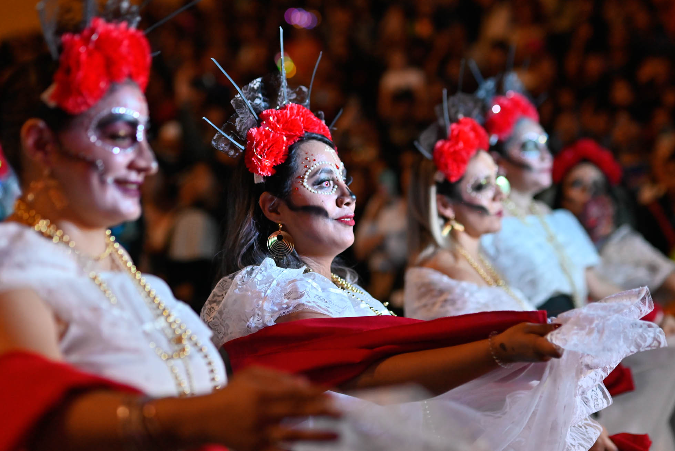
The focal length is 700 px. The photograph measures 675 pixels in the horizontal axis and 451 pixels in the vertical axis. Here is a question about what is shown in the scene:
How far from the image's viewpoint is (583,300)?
12.5 feet

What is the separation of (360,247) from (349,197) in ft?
11.1

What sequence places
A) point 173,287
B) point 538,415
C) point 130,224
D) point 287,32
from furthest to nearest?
point 287,32
point 173,287
point 130,224
point 538,415

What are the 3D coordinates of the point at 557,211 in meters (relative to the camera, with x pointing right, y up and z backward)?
(1.35, 0.09, -4.27)

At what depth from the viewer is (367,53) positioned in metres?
7.23

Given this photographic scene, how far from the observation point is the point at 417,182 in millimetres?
3286

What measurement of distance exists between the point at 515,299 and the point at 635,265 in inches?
65.4

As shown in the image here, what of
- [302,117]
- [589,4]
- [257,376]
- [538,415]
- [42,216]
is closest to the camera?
[257,376]

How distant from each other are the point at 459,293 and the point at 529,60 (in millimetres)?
4363

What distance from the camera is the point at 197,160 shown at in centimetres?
596

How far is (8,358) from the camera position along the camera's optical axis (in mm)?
1185

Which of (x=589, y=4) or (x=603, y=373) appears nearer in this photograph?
(x=603, y=373)

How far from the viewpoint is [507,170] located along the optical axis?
155 inches

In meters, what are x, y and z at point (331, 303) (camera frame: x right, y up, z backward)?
(-0.02, -0.25, -2.22)

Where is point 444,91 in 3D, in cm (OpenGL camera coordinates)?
(48, 59, -311)

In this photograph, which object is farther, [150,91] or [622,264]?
[150,91]

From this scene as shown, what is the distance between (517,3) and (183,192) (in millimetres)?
3759

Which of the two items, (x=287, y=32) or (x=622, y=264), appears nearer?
(x=622, y=264)

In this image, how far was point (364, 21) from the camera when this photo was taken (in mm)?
7387

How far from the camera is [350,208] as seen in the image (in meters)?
2.38

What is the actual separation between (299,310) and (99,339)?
90 cm

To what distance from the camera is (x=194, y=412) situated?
3.74 ft

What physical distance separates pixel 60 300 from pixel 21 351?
135mm
